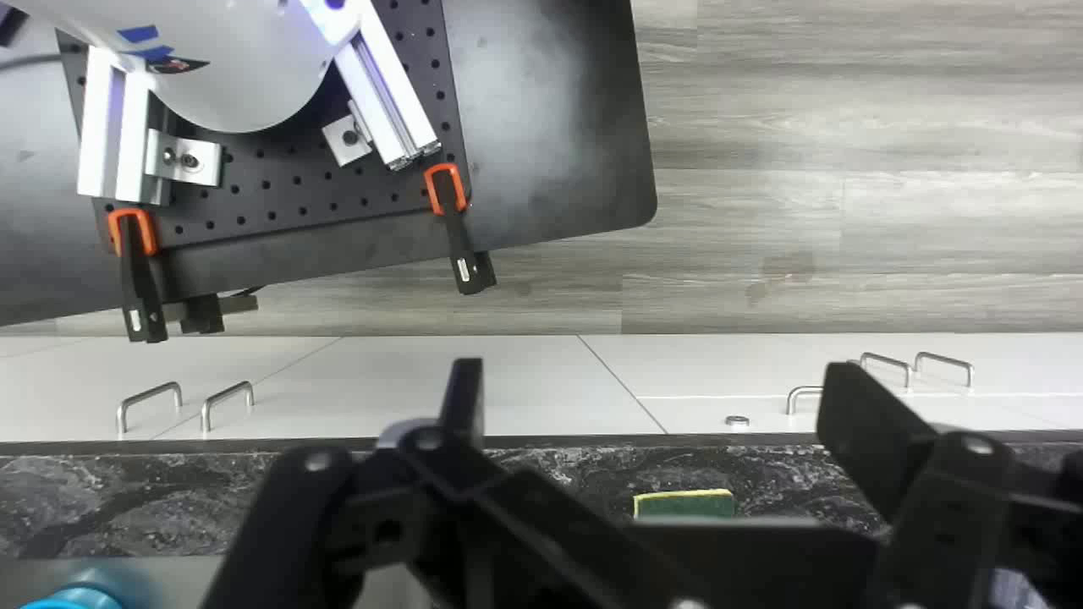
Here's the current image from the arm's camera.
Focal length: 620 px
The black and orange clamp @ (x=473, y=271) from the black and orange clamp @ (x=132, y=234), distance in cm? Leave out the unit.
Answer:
27.6
